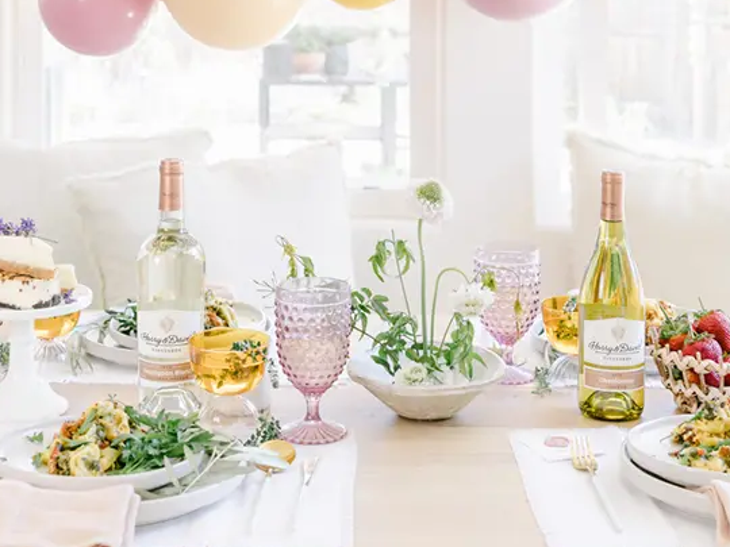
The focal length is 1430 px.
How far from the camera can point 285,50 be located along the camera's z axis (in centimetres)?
323

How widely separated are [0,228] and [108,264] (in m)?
0.79

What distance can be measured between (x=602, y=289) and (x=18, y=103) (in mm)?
1970

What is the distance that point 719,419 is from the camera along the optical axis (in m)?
1.35

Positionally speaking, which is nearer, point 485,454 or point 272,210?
point 485,454

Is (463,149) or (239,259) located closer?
(239,259)

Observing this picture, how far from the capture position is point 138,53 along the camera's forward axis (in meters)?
3.23

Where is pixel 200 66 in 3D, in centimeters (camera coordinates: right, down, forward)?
(-37, -47, 324)

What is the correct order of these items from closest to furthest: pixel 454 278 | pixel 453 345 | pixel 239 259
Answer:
1. pixel 453 345
2. pixel 239 259
3. pixel 454 278

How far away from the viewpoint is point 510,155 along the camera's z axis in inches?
123

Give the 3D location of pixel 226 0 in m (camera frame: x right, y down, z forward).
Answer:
(-0.23, -0.46, 2.41)

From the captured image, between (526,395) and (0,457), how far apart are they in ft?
2.12

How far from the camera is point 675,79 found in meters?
3.20

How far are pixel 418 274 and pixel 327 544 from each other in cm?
174

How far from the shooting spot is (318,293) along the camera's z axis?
1478 mm

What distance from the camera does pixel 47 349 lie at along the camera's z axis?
1908 millimetres

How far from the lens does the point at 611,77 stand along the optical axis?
321cm

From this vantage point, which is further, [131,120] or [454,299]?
[131,120]

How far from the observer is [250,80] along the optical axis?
128 inches

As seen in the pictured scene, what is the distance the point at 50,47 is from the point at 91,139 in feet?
1.30

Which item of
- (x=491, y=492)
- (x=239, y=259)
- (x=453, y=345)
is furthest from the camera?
(x=239, y=259)

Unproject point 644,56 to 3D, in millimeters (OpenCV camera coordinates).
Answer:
(631, -492, 3199)

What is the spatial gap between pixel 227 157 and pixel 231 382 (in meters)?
1.81
